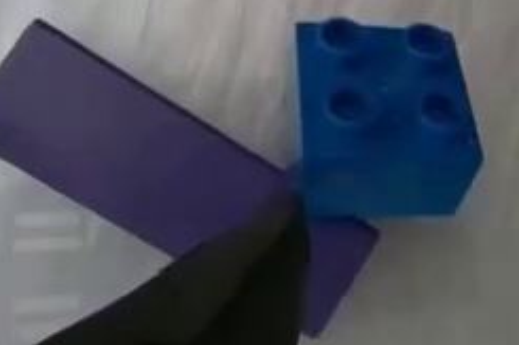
gripper aperture needed for the blue cube @ [386, 117], in inches?
=> Roughly 1.2 inches.
In this picture, how far from the camera is the purple bar @ [153, 170], in inches?
=> 4.9 inches.
